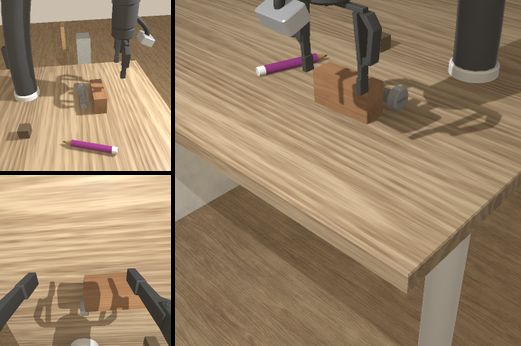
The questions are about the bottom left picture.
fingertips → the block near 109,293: 7.9 cm.
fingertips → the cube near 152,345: 33.4 cm.
